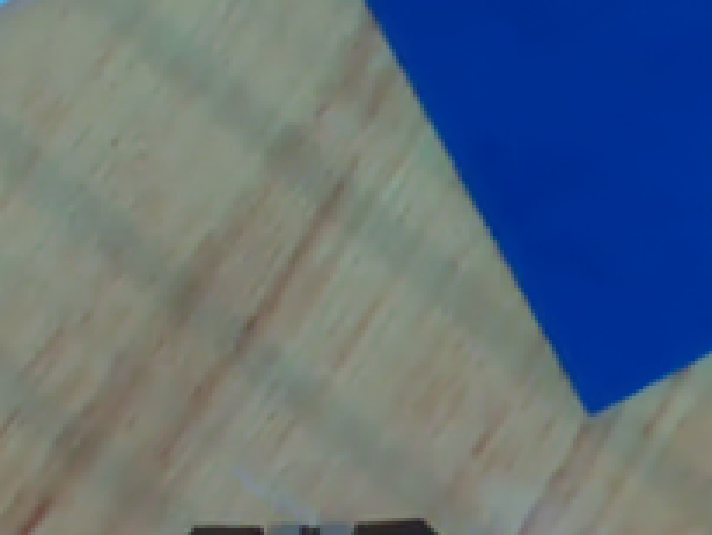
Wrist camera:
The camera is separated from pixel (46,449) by 35.2 cm.
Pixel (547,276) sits 35.3 cm from the camera.
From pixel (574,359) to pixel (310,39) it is 9.3 cm.
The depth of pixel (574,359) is 35.5 cm.
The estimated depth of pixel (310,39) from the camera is 34.6 cm.
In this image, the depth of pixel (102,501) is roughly 35.4 cm.
